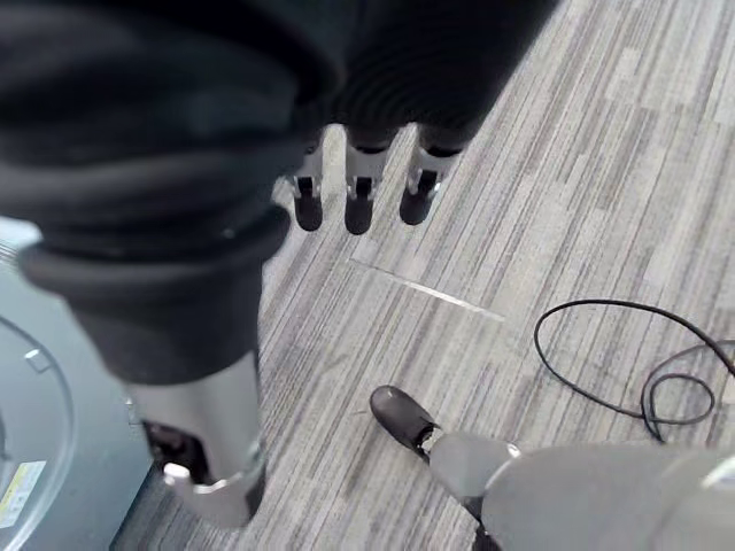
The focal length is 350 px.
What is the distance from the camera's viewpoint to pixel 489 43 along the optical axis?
62 mm

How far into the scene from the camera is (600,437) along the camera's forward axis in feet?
1.711

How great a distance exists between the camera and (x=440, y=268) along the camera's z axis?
2.175ft

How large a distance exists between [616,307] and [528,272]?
14.3cm

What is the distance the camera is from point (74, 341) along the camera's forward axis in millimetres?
442

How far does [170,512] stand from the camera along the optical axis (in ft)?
2.049

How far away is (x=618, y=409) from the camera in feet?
1.725

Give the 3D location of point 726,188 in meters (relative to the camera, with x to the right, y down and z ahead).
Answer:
(0.639, -0.170, 0.585)

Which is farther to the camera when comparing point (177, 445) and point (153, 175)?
point (177, 445)

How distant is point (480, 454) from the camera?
33.5 cm

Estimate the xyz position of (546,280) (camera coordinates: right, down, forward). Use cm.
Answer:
(33.2, -1.2, 60.9)

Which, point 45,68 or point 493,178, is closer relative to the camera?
point 45,68

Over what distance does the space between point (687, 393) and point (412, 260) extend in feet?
1.554

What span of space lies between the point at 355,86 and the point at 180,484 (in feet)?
0.276

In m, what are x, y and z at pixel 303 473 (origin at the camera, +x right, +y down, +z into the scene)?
(-0.092, 0.321, 0.597)

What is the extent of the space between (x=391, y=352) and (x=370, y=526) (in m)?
0.276

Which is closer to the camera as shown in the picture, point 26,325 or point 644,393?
point 26,325

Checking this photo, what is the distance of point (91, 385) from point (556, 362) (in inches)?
27.46

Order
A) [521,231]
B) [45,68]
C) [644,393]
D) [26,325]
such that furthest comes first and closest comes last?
[521,231] > [644,393] > [26,325] > [45,68]

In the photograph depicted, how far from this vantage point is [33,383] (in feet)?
1.351

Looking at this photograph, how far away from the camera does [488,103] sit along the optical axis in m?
0.084

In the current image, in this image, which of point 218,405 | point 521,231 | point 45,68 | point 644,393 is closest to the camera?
point 45,68

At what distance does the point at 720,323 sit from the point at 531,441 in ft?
1.135
